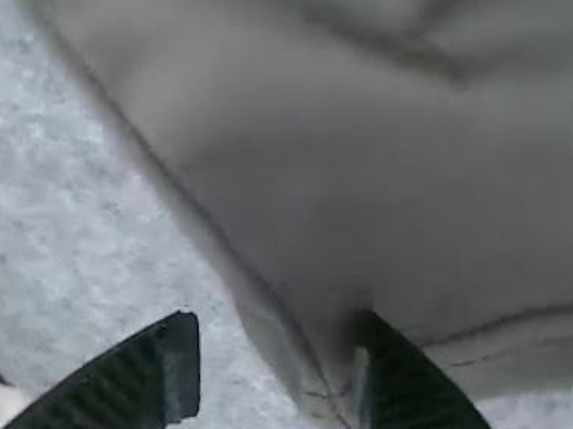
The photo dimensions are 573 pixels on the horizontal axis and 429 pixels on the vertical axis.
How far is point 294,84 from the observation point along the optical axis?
117mm

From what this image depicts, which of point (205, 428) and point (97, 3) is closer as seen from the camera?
point (97, 3)

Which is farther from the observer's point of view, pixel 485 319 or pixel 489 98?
pixel 485 319

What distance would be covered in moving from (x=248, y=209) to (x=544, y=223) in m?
0.05

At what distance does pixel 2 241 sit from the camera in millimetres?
173

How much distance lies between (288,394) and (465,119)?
9.0 cm

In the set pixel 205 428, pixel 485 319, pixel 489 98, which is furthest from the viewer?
pixel 205 428

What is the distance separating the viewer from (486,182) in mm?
120

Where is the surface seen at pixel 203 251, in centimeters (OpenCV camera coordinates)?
(-1.8, 0.8, 15.0)

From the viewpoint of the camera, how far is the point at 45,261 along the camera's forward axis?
0.17 meters

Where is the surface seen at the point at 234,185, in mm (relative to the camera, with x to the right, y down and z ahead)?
(-10, -6, 132)

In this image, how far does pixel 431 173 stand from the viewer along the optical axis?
119 millimetres

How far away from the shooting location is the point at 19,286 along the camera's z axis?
180mm

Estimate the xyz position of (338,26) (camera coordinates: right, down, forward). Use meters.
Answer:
(0.008, -0.031, 0.113)

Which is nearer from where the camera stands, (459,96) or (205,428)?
(459,96)

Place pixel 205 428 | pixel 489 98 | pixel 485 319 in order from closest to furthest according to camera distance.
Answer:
pixel 489 98 < pixel 485 319 < pixel 205 428

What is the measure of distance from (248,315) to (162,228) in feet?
0.09

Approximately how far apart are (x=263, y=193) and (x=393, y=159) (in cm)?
2.6

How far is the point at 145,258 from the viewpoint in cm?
16.0

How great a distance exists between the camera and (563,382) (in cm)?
13.8

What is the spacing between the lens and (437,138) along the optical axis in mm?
116

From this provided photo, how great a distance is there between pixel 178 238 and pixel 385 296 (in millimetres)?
48
